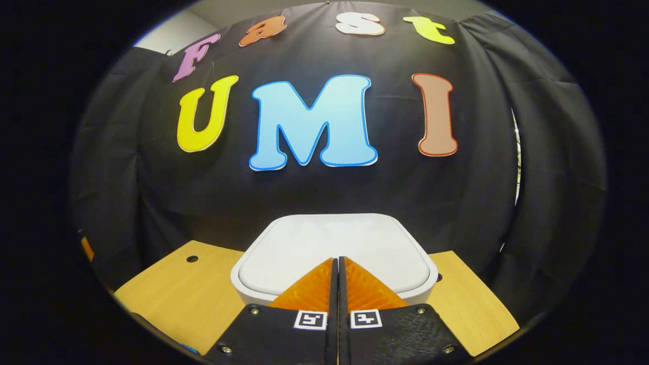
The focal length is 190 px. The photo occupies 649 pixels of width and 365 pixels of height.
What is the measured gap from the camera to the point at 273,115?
45.4 cm

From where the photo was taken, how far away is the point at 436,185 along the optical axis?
475 millimetres

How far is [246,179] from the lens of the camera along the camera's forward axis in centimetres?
52.0

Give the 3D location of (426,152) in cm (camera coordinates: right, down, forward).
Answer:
(29.0, -10.0, 44.8)

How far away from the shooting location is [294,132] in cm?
45.3

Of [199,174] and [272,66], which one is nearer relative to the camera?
[272,66]

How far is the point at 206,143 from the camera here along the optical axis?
1.668ft

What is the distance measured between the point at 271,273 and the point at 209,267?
568 millimetres

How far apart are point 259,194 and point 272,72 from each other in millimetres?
438

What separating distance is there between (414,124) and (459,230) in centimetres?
45.6

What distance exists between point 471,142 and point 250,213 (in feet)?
2.54

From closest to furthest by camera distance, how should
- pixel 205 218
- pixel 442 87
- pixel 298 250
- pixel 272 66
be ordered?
1. pixel 298 250
2. pixel 442 87
3. pixel 272 66
4. pixel 205 218

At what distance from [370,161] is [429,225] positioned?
0.32 metres

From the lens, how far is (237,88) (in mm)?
475

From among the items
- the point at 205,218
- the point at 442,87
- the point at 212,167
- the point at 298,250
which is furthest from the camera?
the point at 205,218

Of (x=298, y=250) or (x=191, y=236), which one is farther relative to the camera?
(x=191, y=236)

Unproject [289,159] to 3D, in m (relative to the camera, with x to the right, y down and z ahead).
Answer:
(-0.098, -0.073, 0.484)

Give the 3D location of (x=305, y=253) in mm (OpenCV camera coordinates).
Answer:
(-23, 92, 190)

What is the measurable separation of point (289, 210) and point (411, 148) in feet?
1.33

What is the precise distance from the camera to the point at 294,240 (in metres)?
0.23

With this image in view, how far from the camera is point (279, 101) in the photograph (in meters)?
0.45

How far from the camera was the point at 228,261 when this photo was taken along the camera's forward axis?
553 millimetres

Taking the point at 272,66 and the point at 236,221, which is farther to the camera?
the point at 236,221
